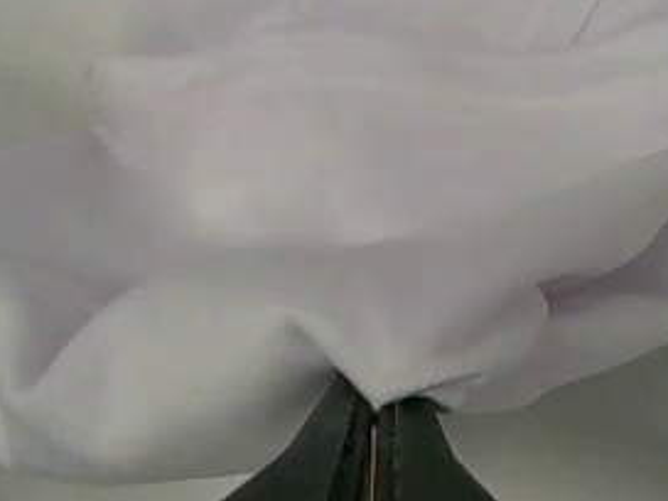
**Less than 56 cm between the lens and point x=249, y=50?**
Yep

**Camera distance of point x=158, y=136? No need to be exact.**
Roughly 33 cm

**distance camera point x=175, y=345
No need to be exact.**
Roughly 17 cm

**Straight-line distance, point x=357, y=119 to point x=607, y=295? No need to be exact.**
Roughly 10 cm

